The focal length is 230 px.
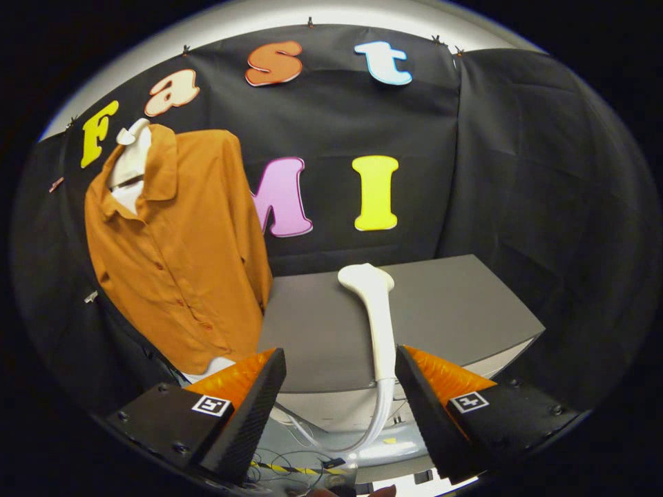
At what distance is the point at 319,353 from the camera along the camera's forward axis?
31.5cm

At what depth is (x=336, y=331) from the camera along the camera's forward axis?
357 mm

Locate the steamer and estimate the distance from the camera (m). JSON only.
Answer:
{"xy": [378, 310], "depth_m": 0.344}

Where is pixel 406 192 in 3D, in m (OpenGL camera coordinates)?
(0.270, 0.235, -0.770)

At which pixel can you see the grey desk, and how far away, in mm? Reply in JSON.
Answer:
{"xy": [460, 310], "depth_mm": 359}

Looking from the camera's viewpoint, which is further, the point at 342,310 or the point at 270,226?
the point at 270,226

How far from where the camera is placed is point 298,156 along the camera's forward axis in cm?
66.7

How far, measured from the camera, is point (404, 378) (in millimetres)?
112

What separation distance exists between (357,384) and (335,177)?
67.1cm

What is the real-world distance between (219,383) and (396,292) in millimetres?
400

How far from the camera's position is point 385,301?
36.4cm

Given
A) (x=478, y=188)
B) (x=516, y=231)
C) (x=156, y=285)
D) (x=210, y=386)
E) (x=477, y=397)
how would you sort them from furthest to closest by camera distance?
1. (x=478, y=188)
2. (x=516, y=231)
3. (x=156, y=285)
4. (x=210, y=386)
5. (x=477, y=397)

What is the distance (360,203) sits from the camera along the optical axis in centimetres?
77.4

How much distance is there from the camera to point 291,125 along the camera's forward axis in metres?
0.608

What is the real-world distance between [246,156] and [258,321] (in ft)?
1.895

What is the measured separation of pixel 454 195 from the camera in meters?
0.777

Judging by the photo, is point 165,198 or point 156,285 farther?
point 156,285

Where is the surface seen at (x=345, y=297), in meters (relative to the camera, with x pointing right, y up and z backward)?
(0.028, -0.111, -0.438)

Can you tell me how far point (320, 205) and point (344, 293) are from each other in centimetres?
42.2
